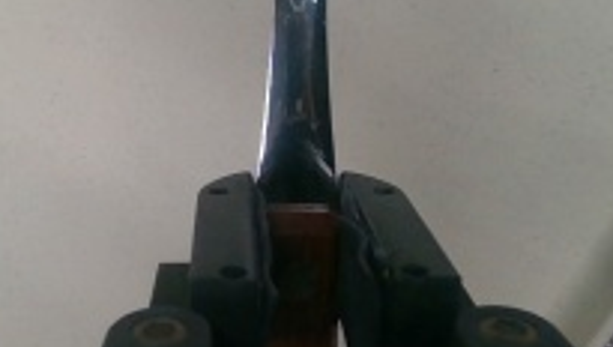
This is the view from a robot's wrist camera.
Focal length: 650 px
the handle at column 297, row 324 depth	9.3 cm
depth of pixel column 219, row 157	17.1 cm
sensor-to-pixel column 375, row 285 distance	7.9 cm
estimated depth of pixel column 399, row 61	16.3 cm
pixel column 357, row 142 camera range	16.7 cm
